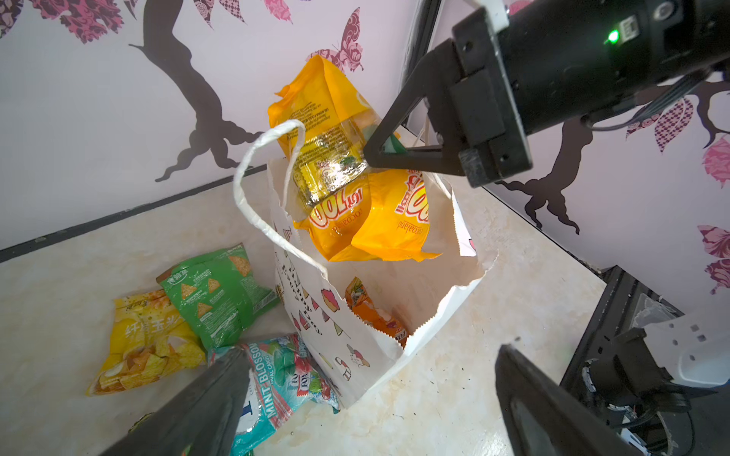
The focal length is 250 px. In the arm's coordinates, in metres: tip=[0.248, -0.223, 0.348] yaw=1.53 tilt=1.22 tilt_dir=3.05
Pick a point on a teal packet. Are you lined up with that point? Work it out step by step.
Teal packet: at (287, 382)
Where the gripper would land if lowered straight down: (331, 443)
Offset right in the image ≈ -0.062 m
Offset up in the image ≈ 0.053 m
Image right, in the arm's axes = (cos(yaw), sin(yaw)) = (cos(1.53), sin(1.53)) = (0.041, 0.999)
Image up, in the arm's axes = (-sin(yaw), cos(yaw)) = (-0.999, 0.041)
Move = offset right × image right + offset up × image up = -0.062 × (0.041, 0.999) + 0.053 × (-0.999, 0.041) = (-0.055, -0.060) m
Goal = tip + move = (0.248, -0.223) + (-0.055, -0.060) = (0.193, -0.283) m
Distance to move = √((-0.055)² + (-0.060)²) = 0.081 m
Lined up (within 0.02 m)? 0.081 ≥ 0.02, so no
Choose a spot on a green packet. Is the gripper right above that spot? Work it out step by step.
Green packet: at (216, 295)
Where the gripper would land if lowered straight down: (331, 443)
Offset right in the image ≈ -0.187 m
Offset up in the image ≈ 0.158 m
Image right, in the arm's axes = (cos(yaw), sin(yaw)) = (cos(1.53), sin(1.53)) = (0.041, 0.999)
Image up, in the arm's axes = (-sin(yaw), cos(yaw)) = (-0.999, 0.041)
Move = offset right × image right + offset up × image up = -0.187 × (0.041, 0.999) + 0.158 × (-0.999, 0.041) = (-0.166, -0.180) m
Goal = tip + move = (0.248, -0.223) + (-0.166, -0.180) = (0.082, -0.403) m
Distance to move = √((-0.166)² + (-0.180)²) = 0.245 m
Lined up (within 0.02 m)? 0.245 ≥ 0.02, so no
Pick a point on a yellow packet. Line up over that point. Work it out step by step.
Yellow packet: at (156, 347)
Where the gripper would land if lowered straight down: (331, 443)
Offset right in the image ≈ -0.249 m
Offset up in the image ≈ 0.094 m
Image right, in the arm's axes = (cos(yaw), sin(yaw)) = (cos(1.53), sin(1.53)) = (0.041, 0.999)
Image up, in the arm's axes = (-sin(yaw), cos(yaw)) = (-0.999, 0.041)
Move = offset right × image right + offset up × image up = -0.249 × (0.041, 0.999) + 0.094 × (-0.999, 0.041) = (-0.104, -0.245) m
Goal = tip + move = (0.248, -0.223) + (-0.104, -0.245) = (0.144, -0.468) m
Distance to move = √((-0.104)² + (-0.245)²) = 0.266 m
Lined up already (within 0.02 m)? 0.266 ≥ 0.02, so no
